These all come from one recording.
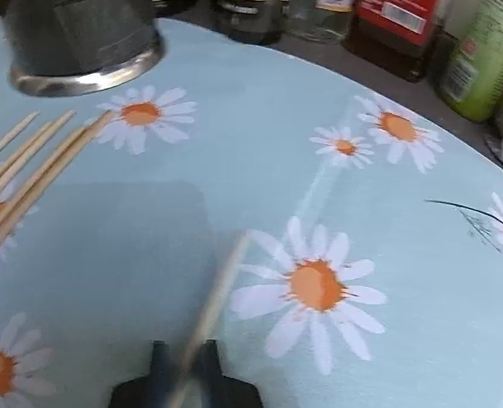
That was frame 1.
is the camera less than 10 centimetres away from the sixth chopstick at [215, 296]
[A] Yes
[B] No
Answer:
B
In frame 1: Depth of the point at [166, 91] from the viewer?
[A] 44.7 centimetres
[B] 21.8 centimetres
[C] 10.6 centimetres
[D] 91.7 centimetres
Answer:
B
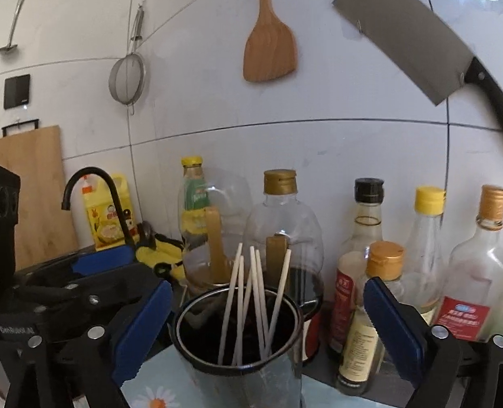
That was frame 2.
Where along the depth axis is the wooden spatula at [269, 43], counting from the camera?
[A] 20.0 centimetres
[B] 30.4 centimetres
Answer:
B
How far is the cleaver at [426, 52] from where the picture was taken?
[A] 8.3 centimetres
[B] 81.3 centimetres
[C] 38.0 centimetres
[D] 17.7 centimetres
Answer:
D
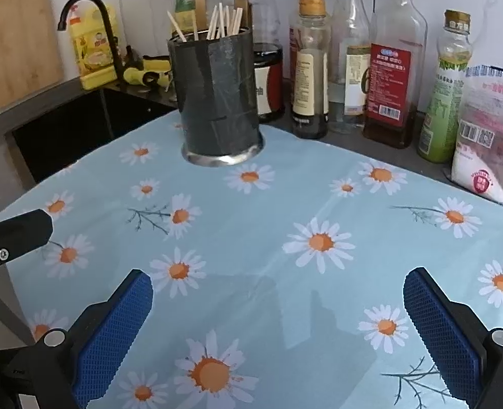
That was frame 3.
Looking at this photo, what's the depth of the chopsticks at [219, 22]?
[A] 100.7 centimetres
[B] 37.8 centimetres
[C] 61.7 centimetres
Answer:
B
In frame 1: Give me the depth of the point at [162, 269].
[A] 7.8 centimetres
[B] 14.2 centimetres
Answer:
B
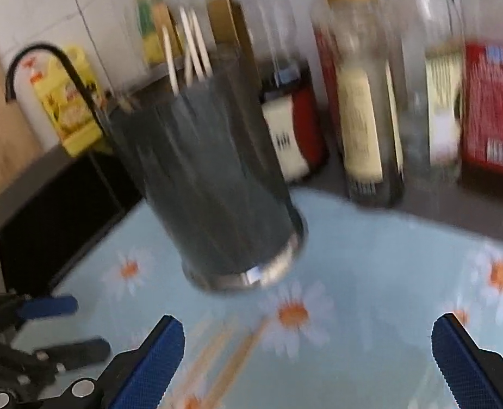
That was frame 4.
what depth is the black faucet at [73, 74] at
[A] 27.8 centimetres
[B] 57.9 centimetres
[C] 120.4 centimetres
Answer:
B
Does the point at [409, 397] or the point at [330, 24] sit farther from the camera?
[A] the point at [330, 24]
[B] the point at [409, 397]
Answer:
A
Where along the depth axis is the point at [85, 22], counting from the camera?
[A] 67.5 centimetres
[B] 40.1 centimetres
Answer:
A
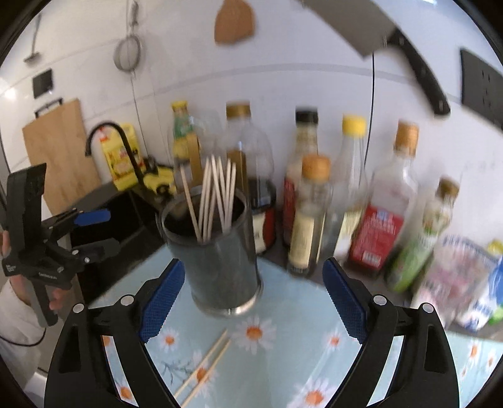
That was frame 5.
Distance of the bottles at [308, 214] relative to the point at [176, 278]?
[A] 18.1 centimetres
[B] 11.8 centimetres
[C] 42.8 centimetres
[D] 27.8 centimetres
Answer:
A
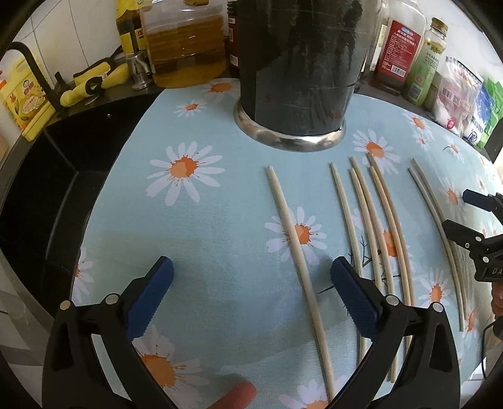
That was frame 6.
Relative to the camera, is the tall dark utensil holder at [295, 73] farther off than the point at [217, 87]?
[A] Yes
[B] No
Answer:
B
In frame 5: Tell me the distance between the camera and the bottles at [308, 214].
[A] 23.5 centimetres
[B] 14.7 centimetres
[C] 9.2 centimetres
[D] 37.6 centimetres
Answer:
A
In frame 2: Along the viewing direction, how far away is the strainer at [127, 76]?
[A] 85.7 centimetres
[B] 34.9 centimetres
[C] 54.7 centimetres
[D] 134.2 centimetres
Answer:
C
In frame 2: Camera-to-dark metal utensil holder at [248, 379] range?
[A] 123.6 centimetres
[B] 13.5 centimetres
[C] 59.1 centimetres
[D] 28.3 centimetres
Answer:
B
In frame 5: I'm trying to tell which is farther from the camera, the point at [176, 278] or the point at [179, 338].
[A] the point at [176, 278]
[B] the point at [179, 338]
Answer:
B
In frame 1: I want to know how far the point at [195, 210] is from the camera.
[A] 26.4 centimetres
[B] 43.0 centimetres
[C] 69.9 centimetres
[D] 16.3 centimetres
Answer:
D
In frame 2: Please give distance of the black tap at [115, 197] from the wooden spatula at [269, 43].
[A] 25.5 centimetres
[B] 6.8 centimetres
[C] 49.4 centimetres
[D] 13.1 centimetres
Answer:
C
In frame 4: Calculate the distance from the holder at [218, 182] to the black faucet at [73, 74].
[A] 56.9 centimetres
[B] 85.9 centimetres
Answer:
A
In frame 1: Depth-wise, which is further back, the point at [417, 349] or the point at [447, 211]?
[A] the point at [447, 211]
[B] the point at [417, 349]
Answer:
A
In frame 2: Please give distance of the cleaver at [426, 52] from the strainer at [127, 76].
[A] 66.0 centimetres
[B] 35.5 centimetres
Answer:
A
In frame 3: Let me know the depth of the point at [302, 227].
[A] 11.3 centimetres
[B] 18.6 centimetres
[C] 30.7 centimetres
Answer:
C
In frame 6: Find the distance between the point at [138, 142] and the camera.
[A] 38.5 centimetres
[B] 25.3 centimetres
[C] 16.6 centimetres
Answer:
C
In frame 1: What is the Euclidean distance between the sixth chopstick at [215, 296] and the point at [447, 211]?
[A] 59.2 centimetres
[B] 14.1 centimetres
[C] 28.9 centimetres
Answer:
B
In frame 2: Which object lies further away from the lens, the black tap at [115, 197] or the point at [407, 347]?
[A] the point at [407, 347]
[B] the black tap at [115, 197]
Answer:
B
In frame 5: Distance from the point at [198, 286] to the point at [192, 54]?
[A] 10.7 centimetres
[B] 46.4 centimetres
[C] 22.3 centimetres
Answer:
B
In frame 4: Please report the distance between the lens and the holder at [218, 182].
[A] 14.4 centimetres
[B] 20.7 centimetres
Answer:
B
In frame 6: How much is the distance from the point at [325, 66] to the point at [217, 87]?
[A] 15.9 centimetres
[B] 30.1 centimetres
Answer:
A
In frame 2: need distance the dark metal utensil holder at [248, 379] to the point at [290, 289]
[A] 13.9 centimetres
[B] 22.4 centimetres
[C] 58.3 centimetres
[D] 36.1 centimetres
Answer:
A
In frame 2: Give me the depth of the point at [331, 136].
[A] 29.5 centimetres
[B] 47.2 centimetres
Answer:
A
